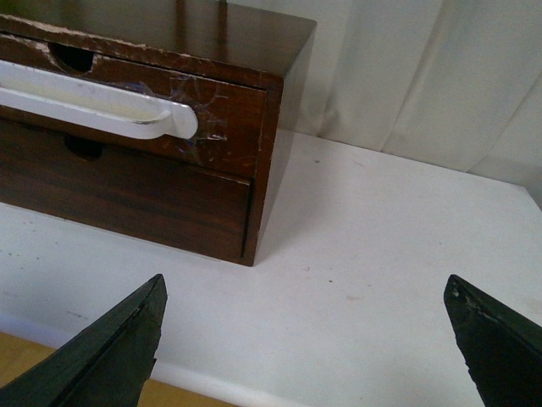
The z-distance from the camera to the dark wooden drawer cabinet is 0.249 meters.
